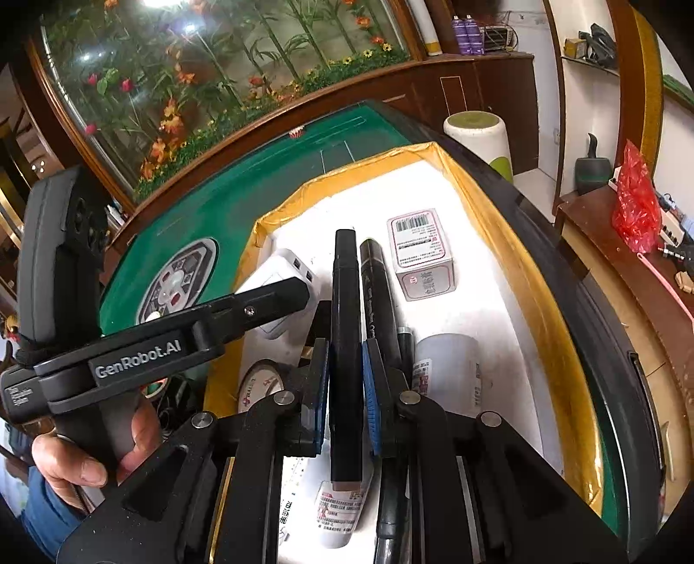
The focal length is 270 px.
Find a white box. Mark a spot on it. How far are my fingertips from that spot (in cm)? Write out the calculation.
Where the fingertips would meet: pixel (345, 358), depth ~ 12.9 cm
White box: pixel (423, 259), depth ~ 14.9 cm
Forward = object depth - fingertip depth = 14.9 - 12.9 = 2.0 cm
Right of the fingertips ~ 4.5 cm
Down from the fingertips ~ -5.1 cm
Total distance = sqrt(forward**2 + right**2 + down**2) = sqrt(2.0**2 + 4.5**2 + (-5.1)**2) = 7.1 cm
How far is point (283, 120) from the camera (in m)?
1.05
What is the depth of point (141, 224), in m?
1.24
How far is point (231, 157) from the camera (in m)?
1.12
